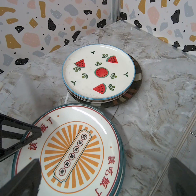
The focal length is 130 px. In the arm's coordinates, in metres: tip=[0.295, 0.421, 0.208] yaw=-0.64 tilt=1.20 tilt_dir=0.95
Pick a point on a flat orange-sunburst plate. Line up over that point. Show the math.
Flat orange-sunburst plate: at (75, 152)
Where the gripper would land: (109, 194)
Gap right in the image ≈ -0.069 m
Gap up in the image ≈ 0.064 m
Image right, in the arm's axes = (cos(yaw), sin(yaw)) = (cos(-0.64), sin(-0.64)) = (0.802, -0.597)
Image up, in the arm's axes = (-sin(yaw), cos(yaw)) = (0.597, 0.802)
Move = gap right × image right + gap up × image up = -0.069 × (0.802, -0.597) + 0.064 × (0.597, 0.802) = (-0.017, 0.093) m
Target = tip + move = (0.295, 0.421) + (-0.017, 0.093) = (0.278, 0.514) m
Distance to move = √((-0.017)² + 0.093²) = 0.095 m
Already lined up (within 0.02 m)? 0.095 ≥ 0.02, so no
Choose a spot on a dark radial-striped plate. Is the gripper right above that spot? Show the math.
Dark radial-striped plate: at (138, 78)
Where the gripper would land: (109, 194)
Gap right in the image ≈ 0.083 m
Gap up in the image ≈ 0.244 m
Image right, in the arm's axes = (cos(yaw), sin(yaw)) = (cos(-0.64), sin(-0.64)) = (0.802, -0.597)
Image up, in the arm's axes = (-sin(yaw), cos(yaw)) = (0.597, 0.802)
Move = gap right × image right + gap up × image up = 0.083 × (0.802, -0.597) + 0.244 × (0.597, 0.802) = (0.212, 0.146) m
Target = tip + move = (0.295, 0.421) + (0.212, 0.146) = (0.507, 0.567) m
Distance to move = √(0.212² + 0.146²) = 0.257 m
Lined up (within 0.02 m)? 0.257 ≥ 0.02, so no
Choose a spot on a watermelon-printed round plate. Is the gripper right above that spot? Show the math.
Watermelon-printed round plate: at (99, 72)
Where the gripper would land: (109, 194)
Gap right in the image ≈ -0.028 m
Gap up in the image ≈ 0.262 m
Image right, in the arm's axes = (cos(yaw), sin(yaw)) = (cos(-0.64), sin(-0.64)) = (0.802, -0.597)
Image up, in the arm's axes = (-sin(yaw), cos(yaw)) = (0.597, 0.802)
Move = gap right × image right + gap up × image up = -0.028 × (0.802, -0.597) + 0.262 × (0.597, 0.802) = (0.134, 0.227) m
Target = tip + move = (0.295, 0.421) + (0.134, 0.227) = (0.429, 0.648) m
Distance to move = √(0.134² + 0.227²) = 0.264 m
Lined up (within 0.02 m)? 0.264 ≥ 0.02, so no
